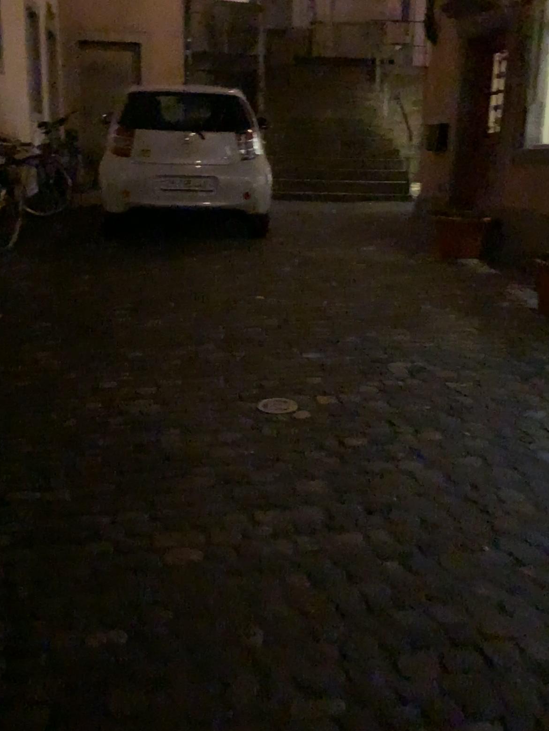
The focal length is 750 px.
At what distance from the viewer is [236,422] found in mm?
3263

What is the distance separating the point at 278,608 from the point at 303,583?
13 centimetres

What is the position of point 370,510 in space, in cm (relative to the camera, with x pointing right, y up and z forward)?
(33, -49, 256)

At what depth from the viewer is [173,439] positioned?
310 centimetres

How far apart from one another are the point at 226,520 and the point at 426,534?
0.66m

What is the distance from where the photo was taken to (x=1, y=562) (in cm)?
228

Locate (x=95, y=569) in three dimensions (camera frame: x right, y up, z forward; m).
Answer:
(-0.53, -0.60, 2.24)

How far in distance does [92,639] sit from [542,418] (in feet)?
7.11

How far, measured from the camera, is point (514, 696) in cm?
176

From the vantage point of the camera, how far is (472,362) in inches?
156

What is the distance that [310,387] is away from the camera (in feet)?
11.9

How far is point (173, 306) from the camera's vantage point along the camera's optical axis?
4959 mm

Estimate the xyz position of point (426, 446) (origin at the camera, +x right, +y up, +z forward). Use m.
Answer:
(0.61, -0.33, 3.01)

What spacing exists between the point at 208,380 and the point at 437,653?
2.08 metres

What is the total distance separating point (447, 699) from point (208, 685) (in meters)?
0.57

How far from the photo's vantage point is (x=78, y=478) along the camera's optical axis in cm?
279

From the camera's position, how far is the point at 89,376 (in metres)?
3.78
